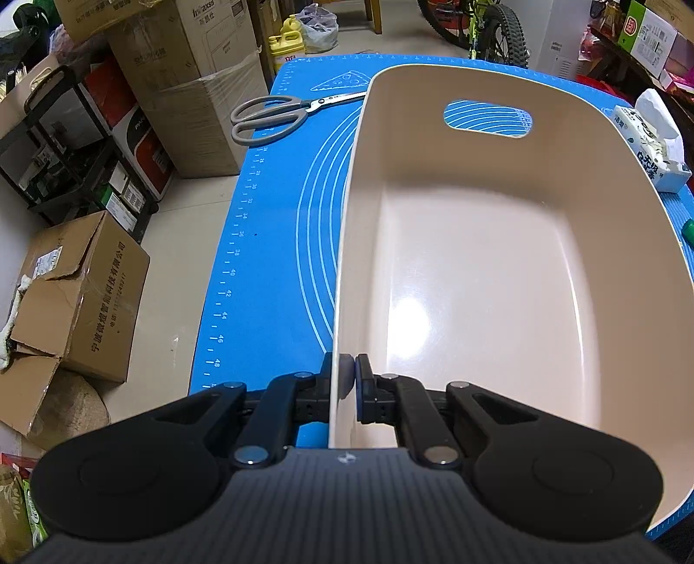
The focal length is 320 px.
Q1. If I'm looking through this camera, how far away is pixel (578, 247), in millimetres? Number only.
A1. 236

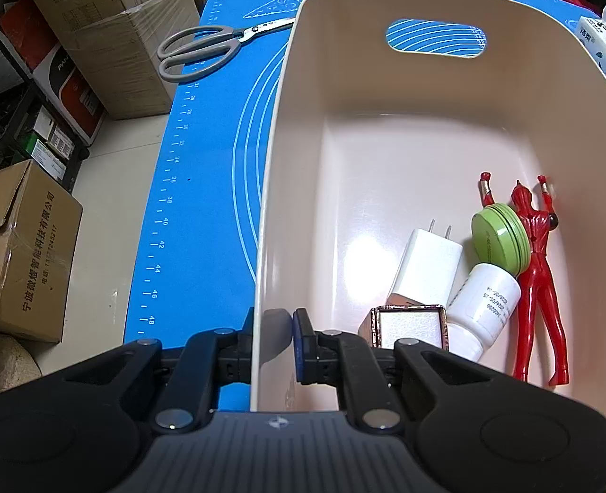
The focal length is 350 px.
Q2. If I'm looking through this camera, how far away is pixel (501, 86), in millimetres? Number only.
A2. 237

